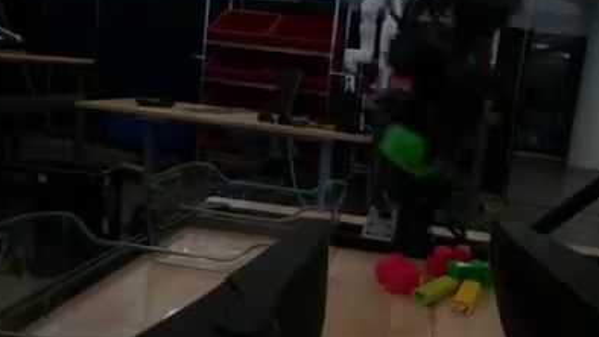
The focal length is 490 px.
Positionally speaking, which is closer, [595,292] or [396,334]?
[595,292]

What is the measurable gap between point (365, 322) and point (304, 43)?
3093 millimetres

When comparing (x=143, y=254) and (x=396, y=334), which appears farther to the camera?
(x=143, y=254)

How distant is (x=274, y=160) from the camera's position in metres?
3.715

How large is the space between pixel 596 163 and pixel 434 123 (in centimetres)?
459.4

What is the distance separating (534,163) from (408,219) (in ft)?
13.465

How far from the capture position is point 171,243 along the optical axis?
0.742m

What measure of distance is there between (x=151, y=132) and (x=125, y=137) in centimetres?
20.6

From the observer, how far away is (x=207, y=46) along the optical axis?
3.582 metres

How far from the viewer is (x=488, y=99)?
1.610ft

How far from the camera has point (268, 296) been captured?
0.233 feet

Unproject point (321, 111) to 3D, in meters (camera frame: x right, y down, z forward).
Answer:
(0.163, -0.395, 3.431)

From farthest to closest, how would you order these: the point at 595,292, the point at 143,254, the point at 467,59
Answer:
the point at 143,254 > the point at 467,59 > the point at 595,292

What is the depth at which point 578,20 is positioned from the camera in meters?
4.178

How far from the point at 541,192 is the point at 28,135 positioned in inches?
155.00

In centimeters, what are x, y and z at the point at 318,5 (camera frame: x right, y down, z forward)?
(14.8, -120.3, 362.1)

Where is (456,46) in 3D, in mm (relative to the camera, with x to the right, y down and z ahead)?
(169, -131, 509)

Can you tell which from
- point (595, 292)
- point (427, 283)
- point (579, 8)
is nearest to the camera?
point (595, 292)

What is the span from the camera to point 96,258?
0.635 m

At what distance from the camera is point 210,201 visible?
90.7 centimetres

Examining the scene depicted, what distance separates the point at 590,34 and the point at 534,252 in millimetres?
5021

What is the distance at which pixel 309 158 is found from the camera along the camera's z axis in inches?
139.11

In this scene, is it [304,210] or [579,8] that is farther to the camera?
[579,8]
